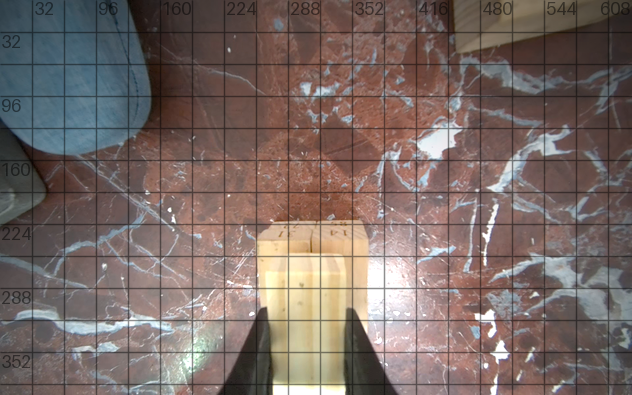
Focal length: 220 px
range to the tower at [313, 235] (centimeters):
10.1
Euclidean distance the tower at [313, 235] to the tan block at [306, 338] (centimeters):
3.8
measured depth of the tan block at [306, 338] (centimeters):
8.0
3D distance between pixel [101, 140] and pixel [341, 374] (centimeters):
13.0
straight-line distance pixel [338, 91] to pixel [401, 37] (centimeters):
3.7
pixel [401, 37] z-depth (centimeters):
10.5
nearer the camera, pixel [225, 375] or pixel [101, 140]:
pixel [101, 140]
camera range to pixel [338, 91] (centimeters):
11.2
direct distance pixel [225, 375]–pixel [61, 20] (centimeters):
19.0
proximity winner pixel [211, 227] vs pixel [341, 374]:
pixel [341, 374]
